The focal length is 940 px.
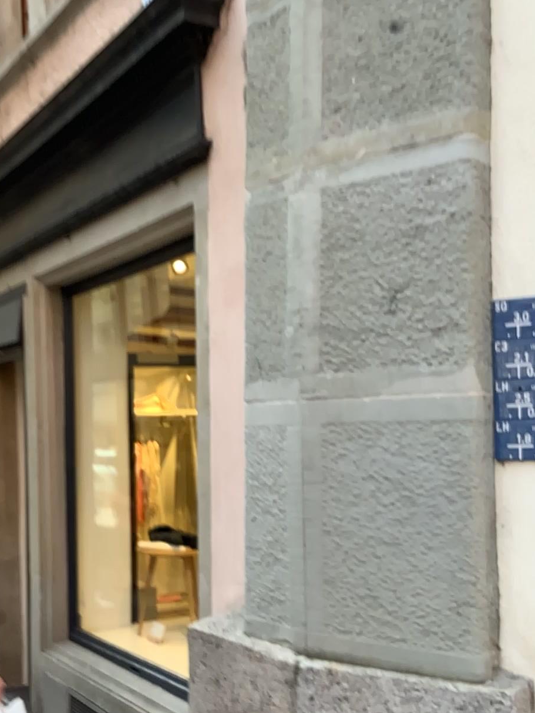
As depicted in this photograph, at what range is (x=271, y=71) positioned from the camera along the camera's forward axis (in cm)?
314

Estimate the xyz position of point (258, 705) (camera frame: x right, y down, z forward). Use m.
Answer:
(-0.03, 1.10, 2.92)

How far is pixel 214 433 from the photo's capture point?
11.1 feet

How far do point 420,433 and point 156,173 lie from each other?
1.94 metres

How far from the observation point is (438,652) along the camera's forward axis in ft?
8.48

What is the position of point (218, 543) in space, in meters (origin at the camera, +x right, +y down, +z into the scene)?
(-0.18, 0.67, 3.37)

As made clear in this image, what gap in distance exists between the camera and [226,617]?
3286 millimetres

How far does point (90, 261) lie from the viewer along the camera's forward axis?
4.69 meters

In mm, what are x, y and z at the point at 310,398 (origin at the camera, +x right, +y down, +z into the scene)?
(131, 126, 2867)

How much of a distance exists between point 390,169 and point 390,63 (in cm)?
31

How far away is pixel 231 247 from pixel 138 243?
3.74ft

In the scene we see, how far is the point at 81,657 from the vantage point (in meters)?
4.74

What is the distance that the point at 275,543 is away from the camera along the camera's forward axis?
3.00 metres

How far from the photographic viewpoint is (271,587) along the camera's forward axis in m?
3.05

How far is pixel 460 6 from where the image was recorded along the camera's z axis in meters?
2.69

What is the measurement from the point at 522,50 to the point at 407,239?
1.97 feet

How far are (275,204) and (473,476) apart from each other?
1112 mm
